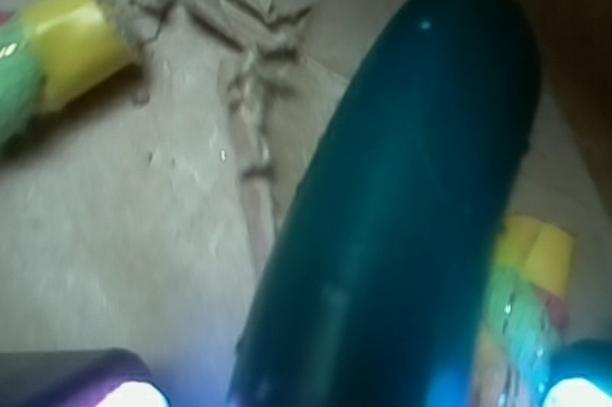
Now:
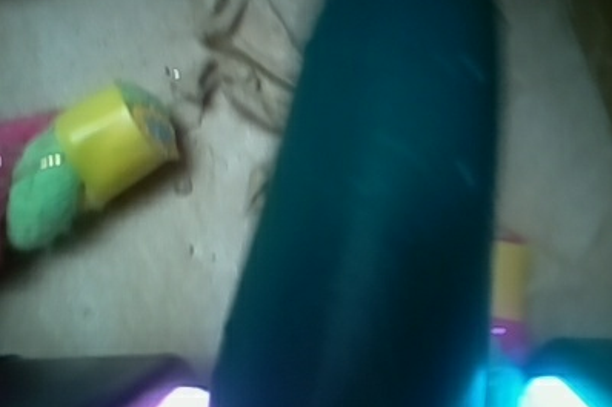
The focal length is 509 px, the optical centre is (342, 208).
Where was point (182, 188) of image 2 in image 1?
[139, 99]
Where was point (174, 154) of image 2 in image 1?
[136, 57]
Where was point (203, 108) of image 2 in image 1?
[161, 22]
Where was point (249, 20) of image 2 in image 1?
out of view
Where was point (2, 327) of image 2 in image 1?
out of view
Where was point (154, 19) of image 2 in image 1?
out of view
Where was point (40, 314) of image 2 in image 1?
out of view
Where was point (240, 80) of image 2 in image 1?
out of view
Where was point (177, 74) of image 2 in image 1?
out of view
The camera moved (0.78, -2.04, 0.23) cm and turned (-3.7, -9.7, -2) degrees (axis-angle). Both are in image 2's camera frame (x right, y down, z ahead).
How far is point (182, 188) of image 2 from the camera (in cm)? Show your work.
Same point in image 1: (139, 99)
Lens distortion: small
Without the rotation = (139, 99) rotated by (3.7, 9.7, 2) degrees = (235, 65)
Shift in y = 65 - 188 = -123 px
Pixels from centre = 65 - 208 = -143 px
Depth = (focal length * move down - pixels from centre * move ahead) / shift = (509 * (-2.04) - (-143) * 0.23) / (-123) = (-1038.36 - (-32.89)) / (-123) = -1005.47 / (-123) = 8.2 cm
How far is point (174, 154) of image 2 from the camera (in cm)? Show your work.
Same point in image 1: (136, 57)
Lens distortion: small
Without the rotation = (136, 57) rotated by (3.7, 9.7, 2) degrees = (233, 24)
Shift in y = 24 - 154 = -130 px
Pixels from centre = 24 - 208 = -184 px
Depth = (focal length * move down - pixels from centre * move ahead) / shift = (509 * (-2.04) - (-184) * 0.23) / (-130) = (-1038.36 - (-42.32)) / (-130) = -996.04 / (-130) = 7.7 cm
